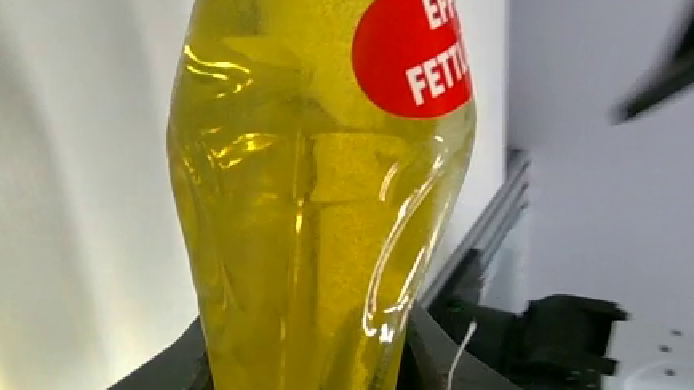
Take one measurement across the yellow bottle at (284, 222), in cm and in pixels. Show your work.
True size ≈ 4.0 cm
Edges: (179, 222), (443, 222)
Size in the image = 443 − 179 = 264 px
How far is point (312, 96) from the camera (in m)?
0.084
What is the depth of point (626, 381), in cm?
44.9
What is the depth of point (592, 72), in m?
0.684
